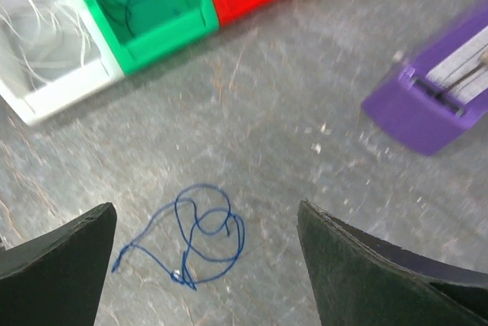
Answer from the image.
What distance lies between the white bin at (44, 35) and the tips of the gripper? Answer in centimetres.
37.7

